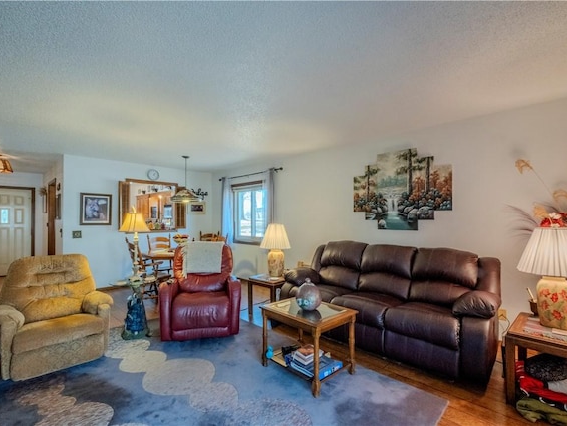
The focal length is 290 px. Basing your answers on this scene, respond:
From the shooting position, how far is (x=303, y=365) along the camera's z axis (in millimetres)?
2298

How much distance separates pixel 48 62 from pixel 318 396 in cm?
309

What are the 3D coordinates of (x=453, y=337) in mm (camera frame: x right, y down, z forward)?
(1355, 990, 2276)

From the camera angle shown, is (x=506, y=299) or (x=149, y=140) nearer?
(x=506, y=299)

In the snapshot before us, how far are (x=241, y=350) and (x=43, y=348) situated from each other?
165 centimetres

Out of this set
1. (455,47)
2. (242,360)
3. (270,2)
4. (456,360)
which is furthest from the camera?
(242,360)

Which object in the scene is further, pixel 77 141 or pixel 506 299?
pixel 77 141

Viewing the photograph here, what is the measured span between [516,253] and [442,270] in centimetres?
81

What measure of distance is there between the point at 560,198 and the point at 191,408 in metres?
3.63

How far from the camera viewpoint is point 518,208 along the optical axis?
290cm

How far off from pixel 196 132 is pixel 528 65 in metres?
3.34

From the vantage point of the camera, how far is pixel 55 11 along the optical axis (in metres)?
1.57

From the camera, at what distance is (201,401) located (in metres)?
2.09

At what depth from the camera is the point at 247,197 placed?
6.30 m

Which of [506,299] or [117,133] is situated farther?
[117,133]

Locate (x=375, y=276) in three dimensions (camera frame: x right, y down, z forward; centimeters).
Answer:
(106, 73, 331)

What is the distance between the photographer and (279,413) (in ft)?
6.40

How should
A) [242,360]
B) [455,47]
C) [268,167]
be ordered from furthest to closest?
1. [268,167]
2. [242,360]
3. [455,47]

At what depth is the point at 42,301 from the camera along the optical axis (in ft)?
9.04

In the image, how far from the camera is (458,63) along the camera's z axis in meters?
2.06

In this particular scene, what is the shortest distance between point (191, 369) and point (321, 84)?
8.74 feet

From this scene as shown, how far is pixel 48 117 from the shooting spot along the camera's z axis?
3182 mm

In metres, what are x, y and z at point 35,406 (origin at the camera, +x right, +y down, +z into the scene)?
(-1.75, 1.36, 2.08)
